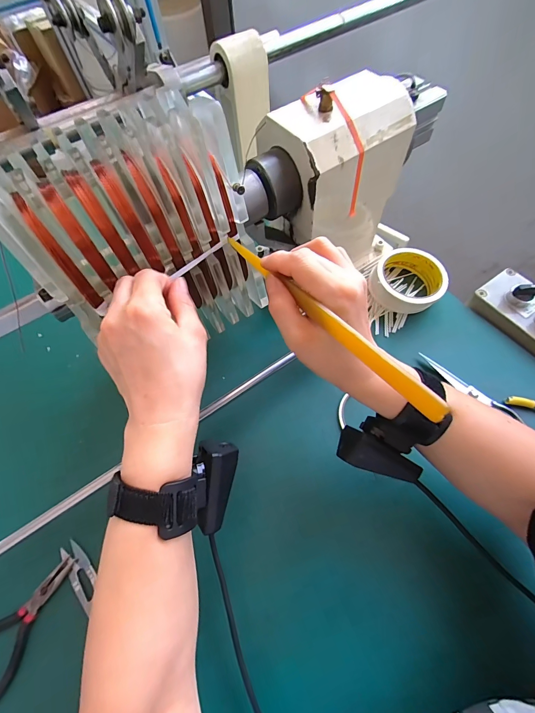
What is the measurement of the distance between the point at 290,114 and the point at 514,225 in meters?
1.008

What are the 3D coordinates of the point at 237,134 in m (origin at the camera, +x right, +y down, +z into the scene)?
(-0.040, -0.294, 0.422)

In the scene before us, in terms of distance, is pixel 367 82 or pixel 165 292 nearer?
pixel 165 292

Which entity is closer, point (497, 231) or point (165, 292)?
point (165, 292)

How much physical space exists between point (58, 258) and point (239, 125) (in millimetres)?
314

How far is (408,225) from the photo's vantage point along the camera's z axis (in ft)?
4.538

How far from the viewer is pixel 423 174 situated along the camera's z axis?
1242mm

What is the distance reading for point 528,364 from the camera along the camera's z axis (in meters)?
0.415

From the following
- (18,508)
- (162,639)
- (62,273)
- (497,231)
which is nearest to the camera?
(162,639)

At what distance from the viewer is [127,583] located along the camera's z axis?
0.659 ft

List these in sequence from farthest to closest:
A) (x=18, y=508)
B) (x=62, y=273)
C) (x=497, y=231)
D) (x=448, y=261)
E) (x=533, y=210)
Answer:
1. (x=448, y=261)
2. (x=497, y=231)
3. (x=533, y=210)
4. (x=18, y=508)
5. (x=62, y=273)

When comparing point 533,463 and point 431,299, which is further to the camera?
point 431,299

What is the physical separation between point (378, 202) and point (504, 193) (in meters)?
0.880

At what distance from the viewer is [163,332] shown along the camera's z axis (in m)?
0.214

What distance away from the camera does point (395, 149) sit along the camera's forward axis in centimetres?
33.6

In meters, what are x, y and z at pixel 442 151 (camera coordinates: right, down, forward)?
(0.621, -0.728, 1.134)

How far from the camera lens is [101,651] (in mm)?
196

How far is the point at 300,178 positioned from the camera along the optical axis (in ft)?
1.034

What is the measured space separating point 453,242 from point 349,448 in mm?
1265

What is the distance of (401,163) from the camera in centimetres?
35.7

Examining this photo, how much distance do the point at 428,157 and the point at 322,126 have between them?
3.882 feet

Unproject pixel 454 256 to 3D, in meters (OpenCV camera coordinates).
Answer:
(0.730, -0.392, 1.245)

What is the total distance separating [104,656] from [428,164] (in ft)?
5.002
